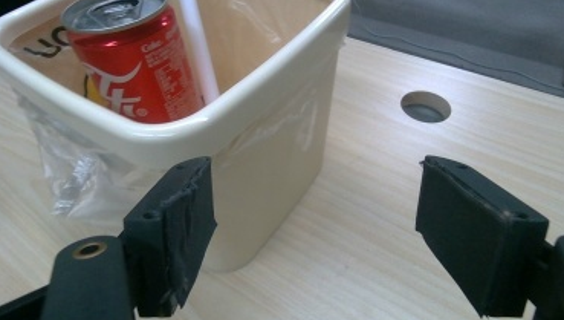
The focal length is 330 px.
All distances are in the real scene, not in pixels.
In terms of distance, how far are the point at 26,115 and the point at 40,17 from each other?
2.34 inches

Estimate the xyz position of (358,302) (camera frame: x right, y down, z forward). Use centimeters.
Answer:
(5.1, 9.4, 22.0)

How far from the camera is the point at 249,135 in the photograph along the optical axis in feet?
0.488

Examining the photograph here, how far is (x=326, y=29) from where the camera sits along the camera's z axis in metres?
0.168

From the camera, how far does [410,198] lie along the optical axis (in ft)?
0.885

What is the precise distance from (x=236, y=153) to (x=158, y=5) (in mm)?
97

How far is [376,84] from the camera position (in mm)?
365

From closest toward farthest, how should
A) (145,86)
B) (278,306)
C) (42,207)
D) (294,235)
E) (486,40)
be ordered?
1. (145,86)
2. (278,306)
3. (294,235)
4. (42,207)
5. (486,40)

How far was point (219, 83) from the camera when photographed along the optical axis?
316mm

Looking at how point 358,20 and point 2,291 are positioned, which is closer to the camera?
point 2,291

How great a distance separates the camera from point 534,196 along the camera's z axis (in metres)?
0.267

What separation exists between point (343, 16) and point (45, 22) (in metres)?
0.175

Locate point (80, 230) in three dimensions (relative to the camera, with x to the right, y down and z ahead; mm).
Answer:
(-160, 56, 264)

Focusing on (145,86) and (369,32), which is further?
(369,32)

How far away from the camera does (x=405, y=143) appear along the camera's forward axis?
0.308m

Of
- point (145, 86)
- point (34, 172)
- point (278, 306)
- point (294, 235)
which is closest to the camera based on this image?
point (145, 86)

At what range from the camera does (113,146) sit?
5.11 inches

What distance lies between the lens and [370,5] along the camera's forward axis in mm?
1850

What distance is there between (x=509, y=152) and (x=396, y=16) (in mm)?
1711

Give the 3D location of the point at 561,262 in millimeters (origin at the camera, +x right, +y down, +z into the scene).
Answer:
(51, 19, 60)

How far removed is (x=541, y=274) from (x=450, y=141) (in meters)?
0.267

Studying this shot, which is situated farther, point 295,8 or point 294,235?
point 294,235

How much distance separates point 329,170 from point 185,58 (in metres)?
0.153
